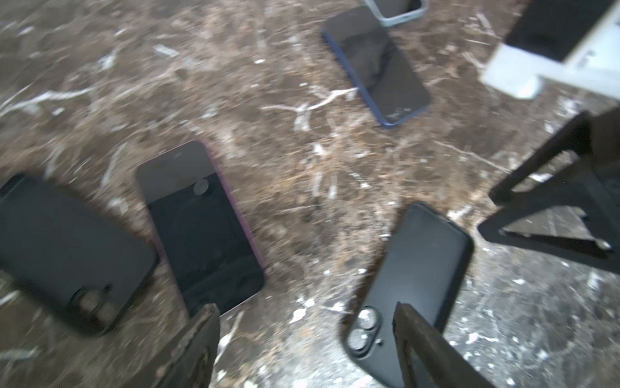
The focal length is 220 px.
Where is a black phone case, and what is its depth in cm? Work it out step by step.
Position in the image: (420, 272)
Edge pixels: (373, 279), (448, 316)
Span in the image = sqrt((448 - 373)^2 + (316 - 279)^2) = 84 px
Actual span: about 7.6 cm
Depth = focal length * actual span / span in the image = 220 * 7.6 / 84 = 19.9 cm
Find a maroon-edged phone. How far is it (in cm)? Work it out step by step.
Position in the image: (207, 245)
Edge pixels: (162, 154), (236, 305)
Span in the image = sqrt((236 - 162)^2 + (305 - 154)^2) = 168 px
Actual span: about 14.6 cm
Depth = focal length * actual span / span in the image = 220 * 14.6 / 168 = 19.1 cm
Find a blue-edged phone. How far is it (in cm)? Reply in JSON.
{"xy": [395, 93], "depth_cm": 24.5}
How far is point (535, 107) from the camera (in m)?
0.27
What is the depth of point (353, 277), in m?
0.20
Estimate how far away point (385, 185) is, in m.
0.23
